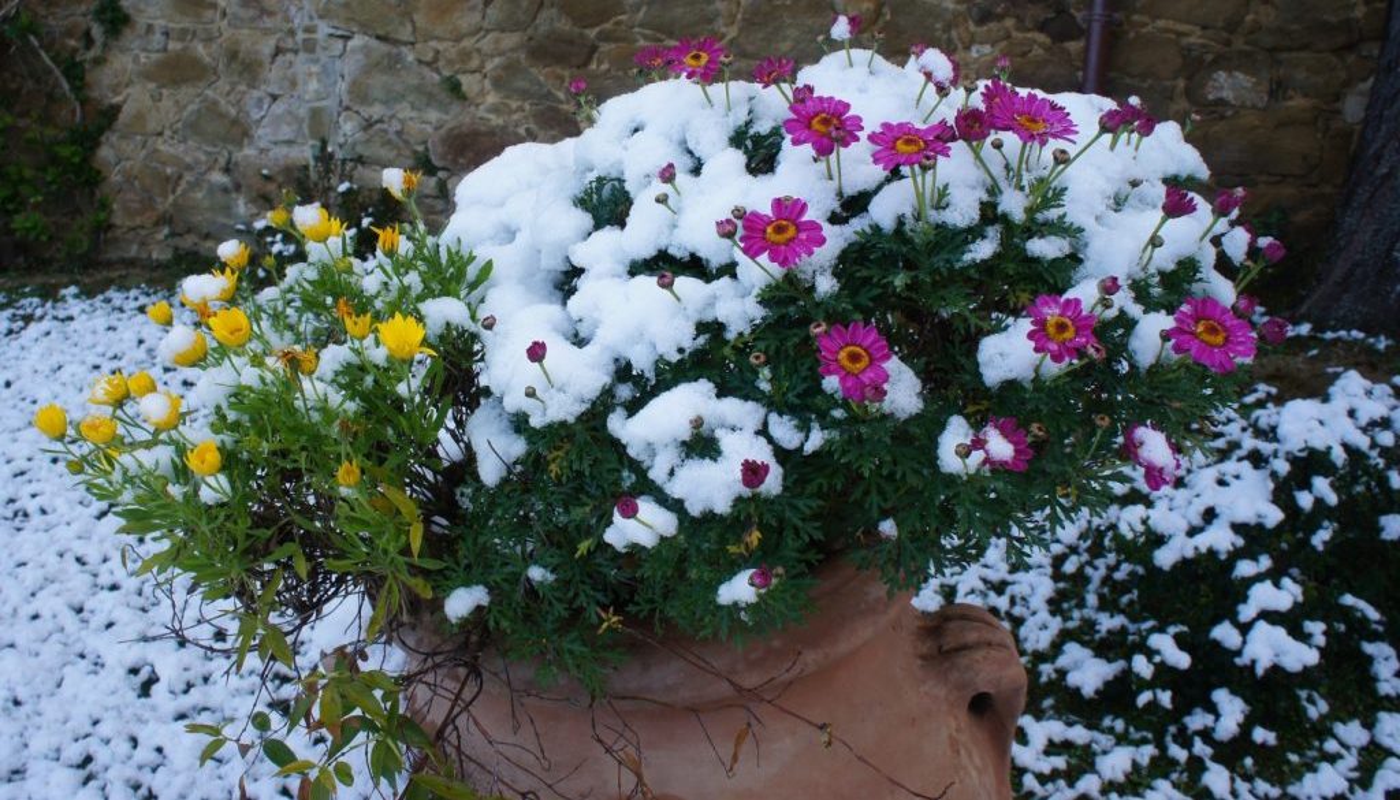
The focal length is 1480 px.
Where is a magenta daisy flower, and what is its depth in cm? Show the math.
Pixel: (1212, 335)
Edge pixels: (1176, 317), (1253, 356)
Span in pixels = sqrt((1253 - 1176)^2 + (356 - 317)^2) = 86 px
Physical span ≈ 4.8 cm
Distance from the camera = focal length * physical span / span in pixels = 1480 * 4.8 / 86 = 82.6 cm
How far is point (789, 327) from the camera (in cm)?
86.6
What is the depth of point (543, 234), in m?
0.944
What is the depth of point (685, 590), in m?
0.879
